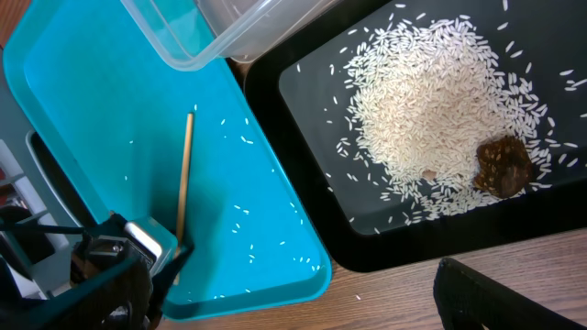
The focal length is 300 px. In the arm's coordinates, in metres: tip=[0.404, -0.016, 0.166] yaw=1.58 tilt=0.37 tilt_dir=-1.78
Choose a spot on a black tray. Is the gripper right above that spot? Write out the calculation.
Black tray: at (538, 214)
Where the gripper would land: (365, 140)
Offset right in the image ≈ 0.125 m
Offset up in the image ≈ -0.039 m
Image right, in the arm's axes = (cos(yaw), sin(yaw)) = (cos(1.58), sin(1.58)) = (-0.009, 1.000)
Image up, in the arm's axes = (-sin(yaw), cos(yaw)) = (-1.000, -0.009)
Move = offset right · image right + offset up · image up = 0.125 · (-0.009, 1.000) + (-0.039) · (-1.000, -0.009) = (0.038, 0.125) m
Target = tip + move = (0.404, -0.016) + (0.038, 0.125) = (0.442, 0.109) m
Length of the move = √(0.038² + 0.125²) = 0.131 m
Lined up (within 0.02 m)? 0.131 ≥ 0.02, so no
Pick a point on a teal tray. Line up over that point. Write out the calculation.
Teal tray: at (103, 96)
Where the gripper would land: (365, 140)
Offset right in the image ≈ -0.299 m
Offset up in the image ≈ 0.021 m
Image right, in the arm's axes = (cos(yaw), sin(yaw)) = (cos(1.58), sin(1.58)) = (-0.009, 1.000)
Image up, in the arm's axes = (-sin(yaw), cos(yaw)) = (-1.000, -0.009)
Move = offset right · image right + offset up · image up = -0.299 · (-0.009, 1.000) + 0.021 · (-1.000, -0.009) = (-0.018, -0.299) m
Target = tip + move = (0.404, -0.016) + (-0.018, -0.299) = (0.386, -0.315) m
Length of the move = √((-0.018)² + (-0.299)²) = 0.300 m
Lined up to begin with (within 0.02 m)? 0.300 ≥ 0.02, so no
